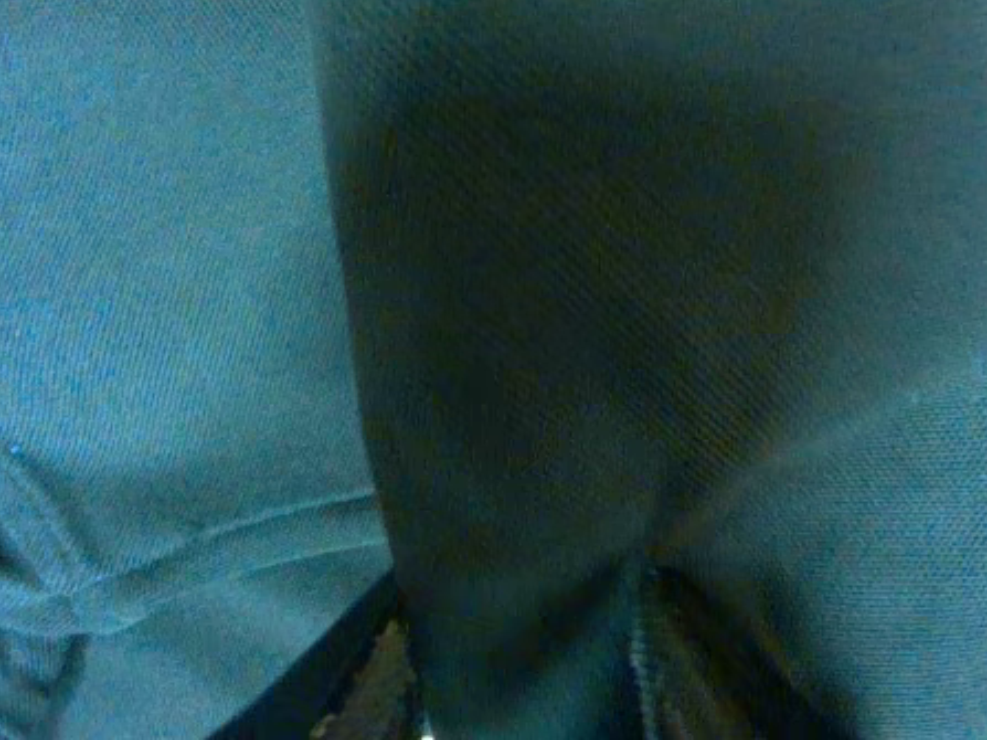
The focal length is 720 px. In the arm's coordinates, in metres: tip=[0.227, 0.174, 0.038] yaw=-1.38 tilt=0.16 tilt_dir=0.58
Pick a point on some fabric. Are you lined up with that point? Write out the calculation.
Fabric: at (517, 268)
Where the gripper would land: (530, 602)
Gap right in the picture ≈ -0.002 m
Gap up in the picture ≈ 0.043 m
Picture right, in the arm's axes = (cos(yaw), sin(yaw)) = (cos(-1.38), sin(-1.38)) = (0.190, -0.982)
Picture up, in the arm's axes = (-sin(yaw), cos(yaw)) = (0.982, 0.190)
Move = gap right × picture right + gap up × picture up = -0.002 × (0.190, -0.982) + 0.043 × (0.982, 0.190) = (0.042, 0.010) m
Target = tip + move = (0.227, 0.174) + (0.042, 0.010) = (0.269, 0.184) m
Distance to move = √(0.042² + 0.010²) = 0.043 m
Lined up (within 0.02 m)? 0.043 ≥ 0.02, so no
